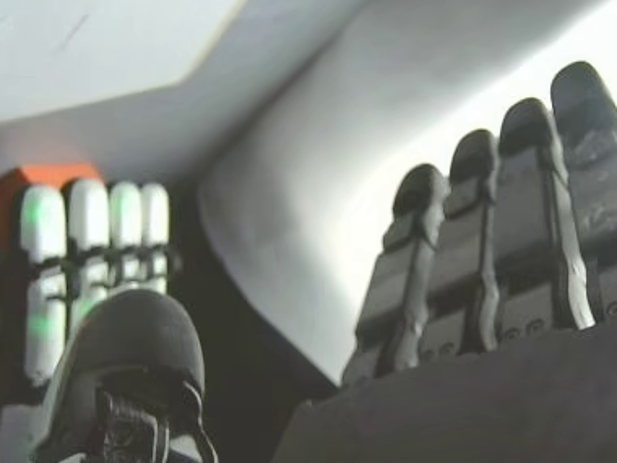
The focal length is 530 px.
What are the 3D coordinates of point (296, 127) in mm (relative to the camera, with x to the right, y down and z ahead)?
(-9, -90, 485)

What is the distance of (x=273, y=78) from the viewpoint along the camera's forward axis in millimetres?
432

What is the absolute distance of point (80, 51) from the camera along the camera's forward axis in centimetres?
24.5

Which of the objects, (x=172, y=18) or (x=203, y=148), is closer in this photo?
(x=172, y=18)

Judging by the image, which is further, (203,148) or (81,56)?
(203,148)

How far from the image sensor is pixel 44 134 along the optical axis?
29.9 centimetres

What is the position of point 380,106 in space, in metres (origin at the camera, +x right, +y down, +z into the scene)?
(0.058, -0.099, 0.429)

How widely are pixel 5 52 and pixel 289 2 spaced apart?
155 mm

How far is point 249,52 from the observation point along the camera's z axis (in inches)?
13.92

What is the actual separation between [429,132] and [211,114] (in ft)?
0.534

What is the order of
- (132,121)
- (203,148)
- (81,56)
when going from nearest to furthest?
(81,56)
(132,121)
(203,148)

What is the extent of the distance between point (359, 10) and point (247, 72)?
0.324 feet

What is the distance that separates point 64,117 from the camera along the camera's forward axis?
0.295m

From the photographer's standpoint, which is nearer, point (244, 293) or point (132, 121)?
point (132, 121)

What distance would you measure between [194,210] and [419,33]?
1.111ft

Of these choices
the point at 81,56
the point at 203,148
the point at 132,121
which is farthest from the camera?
the point at 203,148

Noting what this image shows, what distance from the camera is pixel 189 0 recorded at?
25.6cm

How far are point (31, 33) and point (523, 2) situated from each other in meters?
0.286

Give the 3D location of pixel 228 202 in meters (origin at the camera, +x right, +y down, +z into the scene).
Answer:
(-0.080, -0.029, 0.583)

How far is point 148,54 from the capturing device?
282mm

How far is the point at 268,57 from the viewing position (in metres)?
0.386

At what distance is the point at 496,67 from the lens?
1.223ft

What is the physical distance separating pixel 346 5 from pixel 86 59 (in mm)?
194
